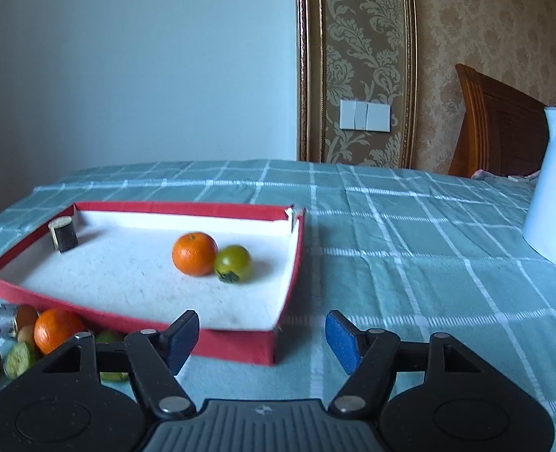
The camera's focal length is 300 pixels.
1. The red tray at (286, 298) — depth? I need it in centimetres. Digits only.
20.0
2. How far back from the lens is the tangerine at (194, 253)? I need it in centimetres. Digits only.
25.3
3. Who's closer to the camera, point (349, 298) or the bark-covered stub at (63, 234)?
point (349, 298)
4. What depth does the camera see the green tomato at (232, 263) at? I need it in centimetres. Digits only.
24.4
5. What's the depth of point (174, 267) in this frame? I need it in centimetres. Digits only.
27.7
6. Is point (380, 377) farther from the camera than point (417, 44)? (yes/no)
no
7. I'd like to know which is nearer the camera: point (117, 351) or point (64, 272).
point (117, 351)
